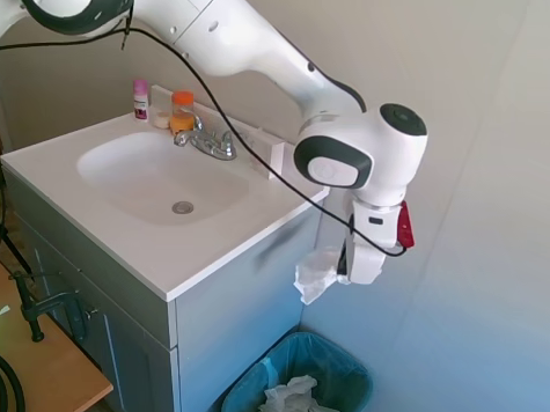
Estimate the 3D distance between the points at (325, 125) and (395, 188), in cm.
13.5
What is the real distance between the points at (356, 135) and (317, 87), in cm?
12.2
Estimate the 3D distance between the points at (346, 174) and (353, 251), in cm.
12.4
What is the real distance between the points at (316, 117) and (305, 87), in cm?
6.6
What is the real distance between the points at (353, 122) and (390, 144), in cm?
5.7
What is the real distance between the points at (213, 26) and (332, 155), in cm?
22.5
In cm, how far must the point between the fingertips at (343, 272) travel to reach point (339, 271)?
1.8
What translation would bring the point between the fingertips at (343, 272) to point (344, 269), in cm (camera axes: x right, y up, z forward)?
-0.4, 1.0, -2.4
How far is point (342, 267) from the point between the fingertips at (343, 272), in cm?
3.0
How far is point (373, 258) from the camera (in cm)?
66.6
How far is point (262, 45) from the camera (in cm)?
57.0
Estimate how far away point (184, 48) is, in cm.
53.4
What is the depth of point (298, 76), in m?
0.667
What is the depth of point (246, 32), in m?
0.532
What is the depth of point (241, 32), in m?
0.528
